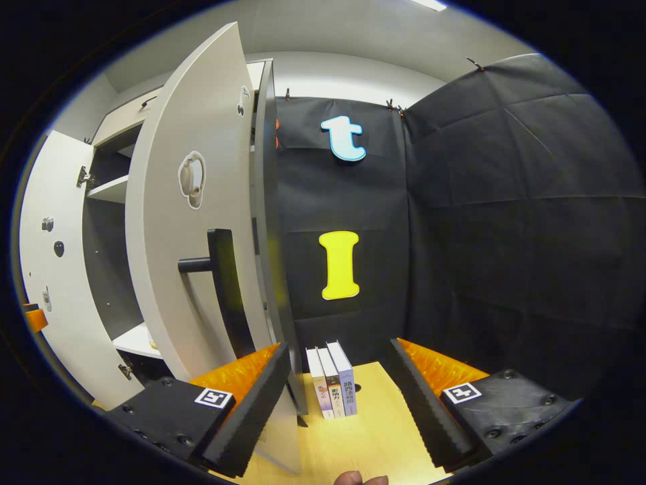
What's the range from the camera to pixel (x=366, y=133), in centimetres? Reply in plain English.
The distance from the camera to pixel (x=366, y=133) is 91.5 cm.
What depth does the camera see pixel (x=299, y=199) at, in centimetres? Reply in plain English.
The camera is separated from pixel (x=299, y=199) by 79.8 cm.
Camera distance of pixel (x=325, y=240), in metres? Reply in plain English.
Seen from the camera, pixel (x=325, y=240) lies at a depth of 0.809 m.
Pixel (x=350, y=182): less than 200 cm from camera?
yes
